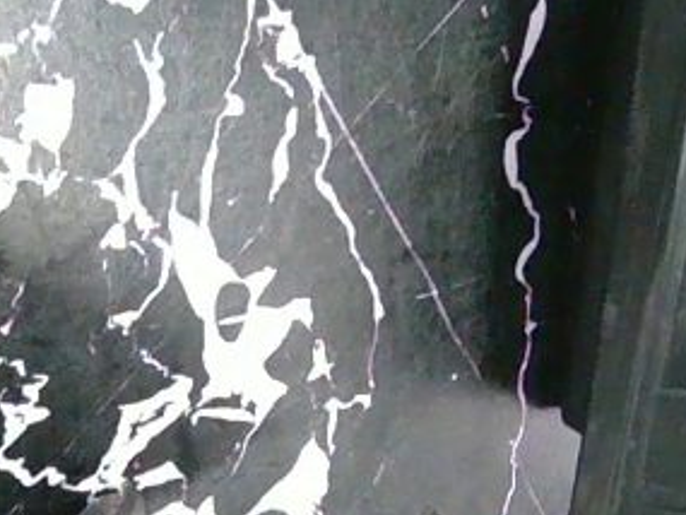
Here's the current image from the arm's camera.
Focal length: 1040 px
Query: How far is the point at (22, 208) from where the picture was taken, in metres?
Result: 0.117 metres
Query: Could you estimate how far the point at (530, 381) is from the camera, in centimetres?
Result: 20.8 centimetres
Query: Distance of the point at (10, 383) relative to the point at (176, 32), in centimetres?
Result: 4.6 centimetres
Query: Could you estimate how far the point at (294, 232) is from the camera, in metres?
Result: 0.149 metres
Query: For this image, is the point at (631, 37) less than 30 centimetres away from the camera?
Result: Yes
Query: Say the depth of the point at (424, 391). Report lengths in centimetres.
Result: 18.5 centimetres
